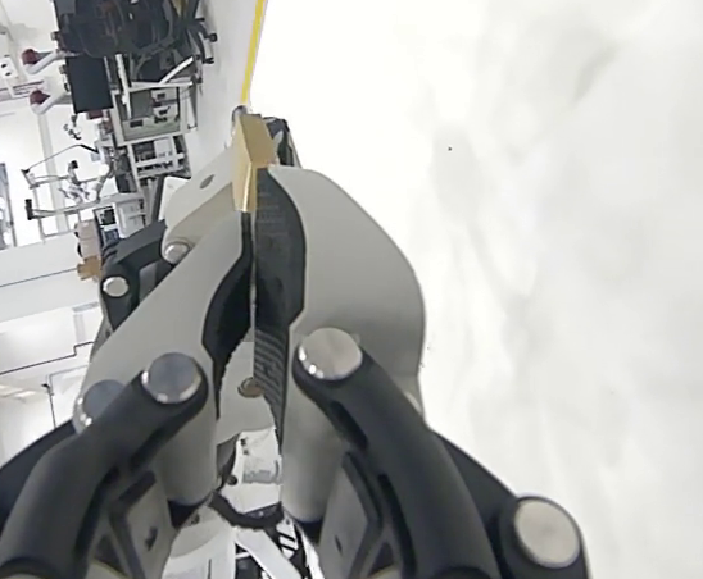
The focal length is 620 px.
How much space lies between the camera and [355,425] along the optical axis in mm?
98

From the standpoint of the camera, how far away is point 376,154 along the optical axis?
0.46 meters

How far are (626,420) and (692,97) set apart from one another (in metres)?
0.14

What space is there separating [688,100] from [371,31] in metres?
0.25

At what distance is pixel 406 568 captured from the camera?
0.09 meters

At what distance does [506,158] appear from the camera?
1.043 ft

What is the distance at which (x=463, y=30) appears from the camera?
0.32 m

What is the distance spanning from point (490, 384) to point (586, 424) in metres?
0.08

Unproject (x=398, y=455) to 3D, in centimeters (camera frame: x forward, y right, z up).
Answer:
(9.4, 0.6, -2.3)

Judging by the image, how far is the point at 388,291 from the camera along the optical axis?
122 mm

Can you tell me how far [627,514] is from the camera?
308mm

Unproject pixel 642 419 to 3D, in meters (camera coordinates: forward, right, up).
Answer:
(0.284, 0.114, -0.050)

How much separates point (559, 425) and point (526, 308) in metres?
0.06

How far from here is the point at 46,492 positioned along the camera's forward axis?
0.264ft

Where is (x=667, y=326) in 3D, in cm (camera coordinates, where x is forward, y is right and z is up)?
(25.6, 11.3, -1.2)

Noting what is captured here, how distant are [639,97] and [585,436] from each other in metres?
0.16

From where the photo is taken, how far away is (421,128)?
1.267ft
